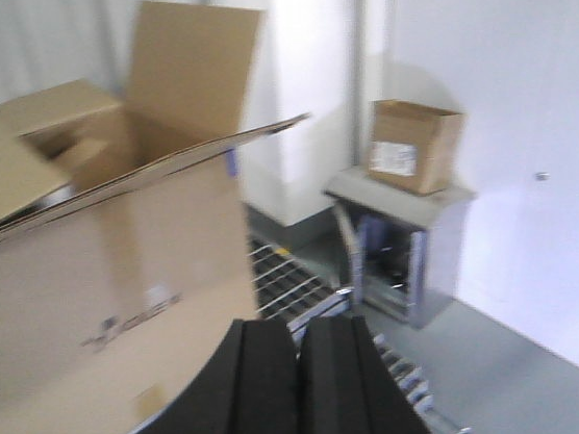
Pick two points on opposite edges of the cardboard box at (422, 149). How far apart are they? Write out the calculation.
Real size ≈ 22.6 cm
Edge pixels: (372, 140), (453, 156)
Size in pixels = √((453 − 372)² + (156 − 140)²) = 83 px
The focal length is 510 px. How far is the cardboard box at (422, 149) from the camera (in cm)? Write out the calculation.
Depth = focal length × real size ÷ size in pixels = 510 × 22.6 ÷ 83 = 138.9 cm
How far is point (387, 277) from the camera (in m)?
1.669
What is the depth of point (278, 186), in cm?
176.2
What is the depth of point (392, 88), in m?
1.506
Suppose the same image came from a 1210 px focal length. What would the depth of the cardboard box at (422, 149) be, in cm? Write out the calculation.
Depth = focal length × real size ÷ size in pixels = 1210 × 22.6 ÷ 83 = 329.5 cm
